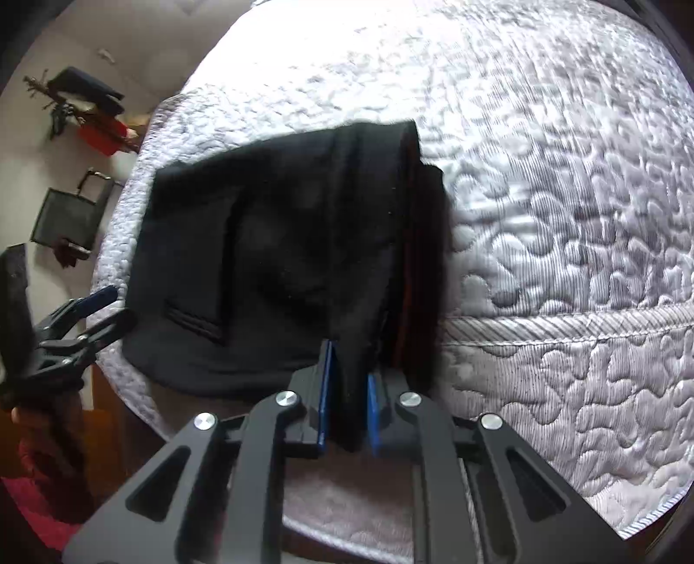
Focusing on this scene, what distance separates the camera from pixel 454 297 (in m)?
0.15

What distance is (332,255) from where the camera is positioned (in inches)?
4.88

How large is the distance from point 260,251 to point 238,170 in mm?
62

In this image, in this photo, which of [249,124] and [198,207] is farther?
[249,124]

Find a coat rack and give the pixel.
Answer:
[96, 117]

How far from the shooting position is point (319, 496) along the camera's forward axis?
142 millimetres

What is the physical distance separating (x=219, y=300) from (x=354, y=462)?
133 millimetres

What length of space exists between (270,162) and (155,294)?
0.515 ft

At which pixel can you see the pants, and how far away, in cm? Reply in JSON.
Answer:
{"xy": [286, 242], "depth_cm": 14.0}

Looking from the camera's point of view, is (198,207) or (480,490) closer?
(480,490)

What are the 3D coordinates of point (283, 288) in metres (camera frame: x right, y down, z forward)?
(-0.035, 0.002, 0.139)

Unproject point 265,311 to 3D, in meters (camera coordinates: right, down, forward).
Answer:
(-0.047, 0.015, 0.145)

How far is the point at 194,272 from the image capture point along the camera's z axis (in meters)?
0.17

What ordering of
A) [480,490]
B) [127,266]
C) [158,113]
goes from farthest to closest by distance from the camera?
[158,113]
[127,266]
[480,490]

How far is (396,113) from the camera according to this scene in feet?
0.61

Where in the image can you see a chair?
(70, 213)

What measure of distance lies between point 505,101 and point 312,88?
8.38 inches

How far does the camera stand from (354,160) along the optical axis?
0.388 feet

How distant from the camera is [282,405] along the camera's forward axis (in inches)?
2.78

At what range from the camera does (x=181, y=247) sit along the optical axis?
178 mm
